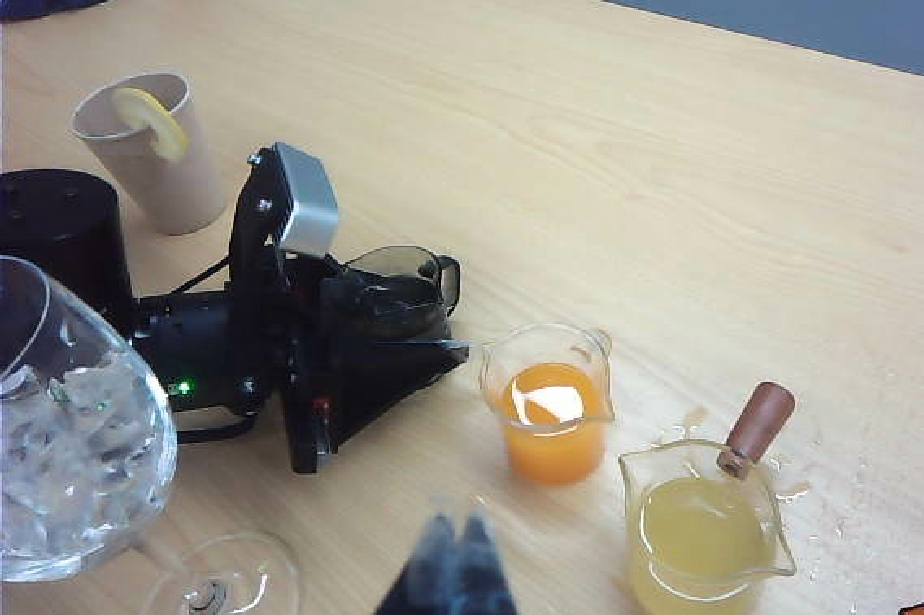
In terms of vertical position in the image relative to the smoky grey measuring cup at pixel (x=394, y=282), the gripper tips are further down.
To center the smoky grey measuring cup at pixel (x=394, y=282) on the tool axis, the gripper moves 72 mm left and 150 mm down.
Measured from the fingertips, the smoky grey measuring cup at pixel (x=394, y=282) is 319 mm away.
